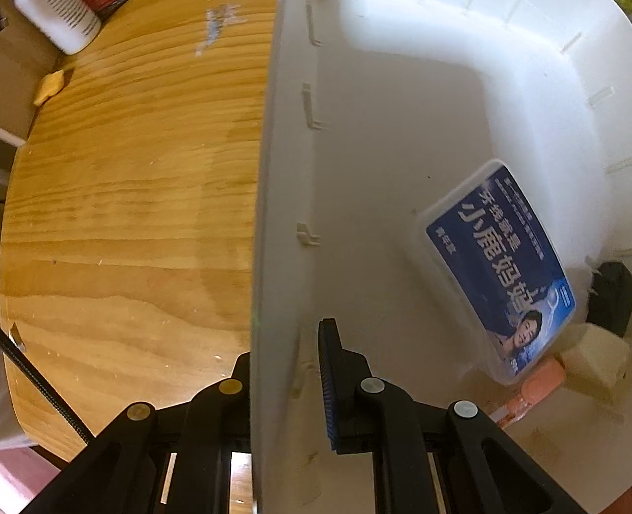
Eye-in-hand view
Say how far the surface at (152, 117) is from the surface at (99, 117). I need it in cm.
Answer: Approximately 6.9 cm
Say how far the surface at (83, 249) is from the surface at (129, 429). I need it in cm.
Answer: Approximately 22.0 cm
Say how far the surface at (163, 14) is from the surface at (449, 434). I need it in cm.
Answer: Approximately 40.6 cm
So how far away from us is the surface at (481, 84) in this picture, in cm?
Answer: Approximately 20.5 cm
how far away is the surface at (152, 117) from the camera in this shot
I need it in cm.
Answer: Approximately 21.1 cm
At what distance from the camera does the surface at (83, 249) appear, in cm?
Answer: Approximately 20.4 cm
